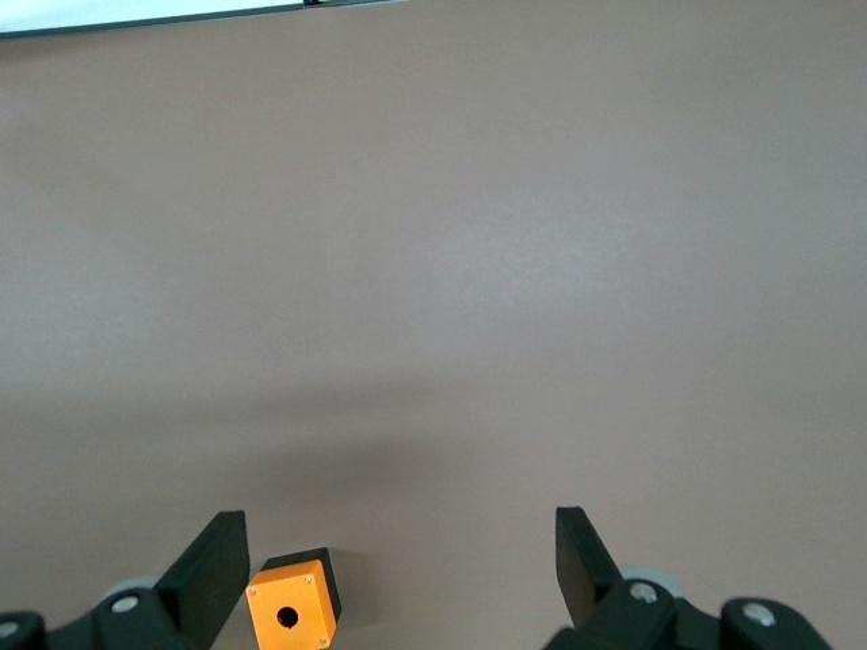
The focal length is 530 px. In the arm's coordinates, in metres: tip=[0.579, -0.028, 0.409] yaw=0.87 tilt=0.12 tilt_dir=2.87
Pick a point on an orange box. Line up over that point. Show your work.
Orange box: at (293, 601)
Where the gripper would land: (443, 380)
Error right in the picture ~ -0.152 m
Error up in the picture ~ -0.216 m
Picture right, in the arm's axes = (cos(yaw), sin(yaw)) = (cos(0.87), sin(0.87)) = (0.645, 0.764)
Picture up, in the arm's axes = (-sin(yaw), cos(yaw)) = (-0.764, 0.645)
Move = error right * picture right + error up * picture up = -0.152 * (0.645, 0.764) + (-0.216) * (-0.764, 0.645) = (0.067, -0.255) m
Goal = tip + move = (0.579, -0.028) + (0.067, -0.255) = (0.646, -0.283) m
Distance to move = sqrt(0.067**2 + (-0.255)**2) = 0.264 m
Lined up before moving (within 0.02 m)? 0.264 >= 0.02, so no
